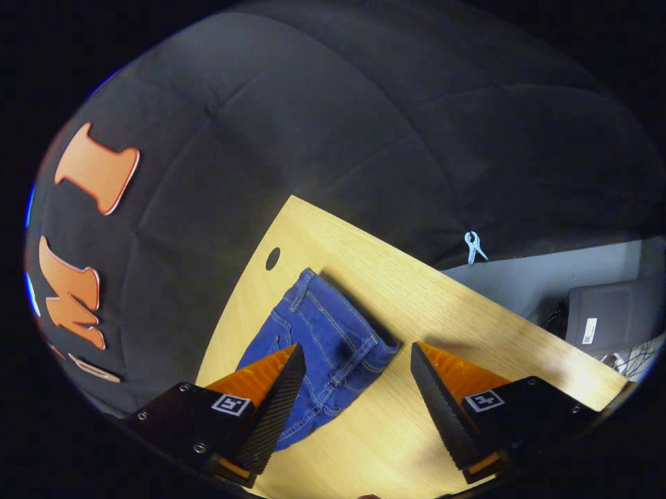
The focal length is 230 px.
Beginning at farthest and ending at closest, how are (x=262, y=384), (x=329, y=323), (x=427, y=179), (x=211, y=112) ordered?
(x=427, y=179) > (x=211, y=112) > (x=329, y=323) > (x=262, y=384)

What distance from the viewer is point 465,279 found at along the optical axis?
779 millimetres

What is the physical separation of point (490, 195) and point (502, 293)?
441mm

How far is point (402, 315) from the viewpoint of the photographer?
17.9 cm

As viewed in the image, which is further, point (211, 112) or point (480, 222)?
point (480, 222)

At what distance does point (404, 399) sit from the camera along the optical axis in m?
0.13

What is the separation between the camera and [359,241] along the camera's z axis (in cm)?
27.4

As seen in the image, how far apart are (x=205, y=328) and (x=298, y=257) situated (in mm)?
456

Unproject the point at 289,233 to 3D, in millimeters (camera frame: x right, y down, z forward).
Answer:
(-91, -39, 457)

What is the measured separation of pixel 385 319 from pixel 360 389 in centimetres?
7.9

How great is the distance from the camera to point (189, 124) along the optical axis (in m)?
0.34

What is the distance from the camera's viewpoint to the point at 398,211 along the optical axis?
1.955 feet

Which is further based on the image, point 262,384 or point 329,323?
point 329,323

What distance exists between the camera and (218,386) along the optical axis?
3.09 inches

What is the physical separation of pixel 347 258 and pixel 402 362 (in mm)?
155

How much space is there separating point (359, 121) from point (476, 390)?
1.653 feet

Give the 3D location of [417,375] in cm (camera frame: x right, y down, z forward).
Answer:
(5.0, 8.7, 10.8)

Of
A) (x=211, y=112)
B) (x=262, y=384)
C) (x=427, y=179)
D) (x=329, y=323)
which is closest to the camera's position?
(x=262, y=384)

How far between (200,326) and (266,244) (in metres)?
0.35

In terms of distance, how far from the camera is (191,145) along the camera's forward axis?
36.7 centimetres

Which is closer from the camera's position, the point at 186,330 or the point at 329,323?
the point at 329,323

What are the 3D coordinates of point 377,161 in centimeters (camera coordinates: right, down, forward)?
(9.9, -23.3, 47.7)

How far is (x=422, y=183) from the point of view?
0.51 meters
